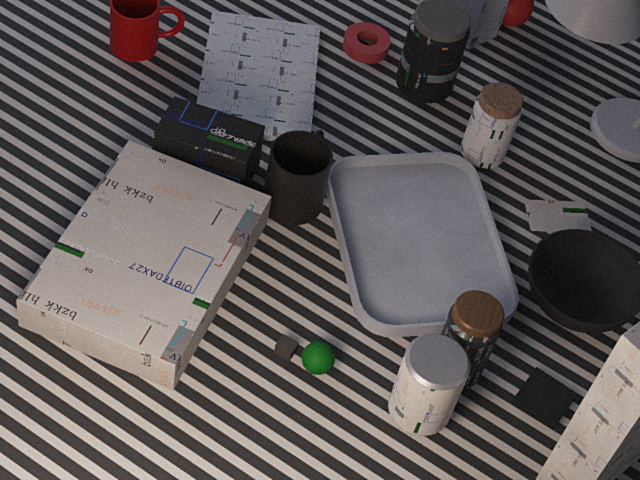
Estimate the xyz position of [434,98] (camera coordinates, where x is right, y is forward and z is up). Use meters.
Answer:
(0.163, 1.734, 0.202)

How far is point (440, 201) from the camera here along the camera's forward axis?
1.631 m

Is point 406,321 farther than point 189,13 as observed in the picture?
No

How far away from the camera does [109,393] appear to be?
138.5 cm

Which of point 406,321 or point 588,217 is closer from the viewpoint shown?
point 406,321

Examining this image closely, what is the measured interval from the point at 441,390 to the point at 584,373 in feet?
0.842

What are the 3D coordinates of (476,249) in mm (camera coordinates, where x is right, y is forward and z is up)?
(205, 1588, -12)

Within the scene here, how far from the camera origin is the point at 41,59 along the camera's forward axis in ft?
5.564

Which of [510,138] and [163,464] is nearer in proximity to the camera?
[163,464]

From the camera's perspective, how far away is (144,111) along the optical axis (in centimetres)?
166.2

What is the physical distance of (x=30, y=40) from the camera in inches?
67.56

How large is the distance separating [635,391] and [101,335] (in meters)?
0.585

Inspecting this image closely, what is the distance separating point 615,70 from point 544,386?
60.9cm

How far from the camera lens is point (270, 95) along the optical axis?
1.701 metres

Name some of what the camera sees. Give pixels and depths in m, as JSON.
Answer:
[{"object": "box", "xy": [145, 264], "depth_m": 1.436}, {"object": "jar", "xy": [433, 50], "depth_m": 1.661}]

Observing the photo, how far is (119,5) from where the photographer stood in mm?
1708

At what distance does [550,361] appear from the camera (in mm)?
1497

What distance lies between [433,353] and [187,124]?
45.4 cm
